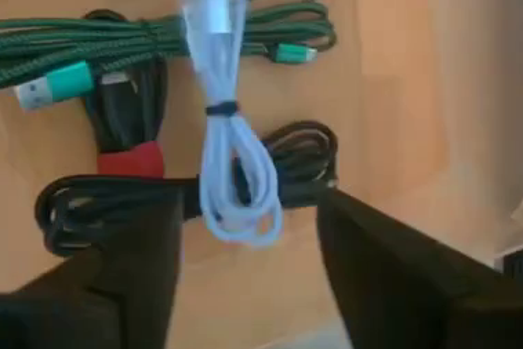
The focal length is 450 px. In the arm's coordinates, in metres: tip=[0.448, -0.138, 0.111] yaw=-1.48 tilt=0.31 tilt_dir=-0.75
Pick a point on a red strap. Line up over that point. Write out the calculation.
Red strap: pixel (141, 160)
Going straight down, the gripper lands at: (174, 128)
Offset right in the image ≈ -0.019 m
Offset up in the image ≈ -0.009 m
Image right, in the arm's axes = (cos(yaw), sin(yaw)) = (cos(-1.48), sin(-1.48)) = (0.091, -0.996)
Image up, in the arm's axes = (-sin(yaw), cos(yaw)) = (0.996, 0.091)
Move = offset right × image right + offset up × image up = -0.019 × (0.091, -0.996) + (-0.009) × (0.996, 0.091) = (-0.011, 0.018) m
New position = tip + move = (0.448, -0.138) + (-0.011, 0.018) = (0.437, -0.120) m
Distance to move = √((-0.011)² + 0.018²) = 0.021 m
Lined up already (within 0.02 m)? 0.021 ≥ 0.02, so no
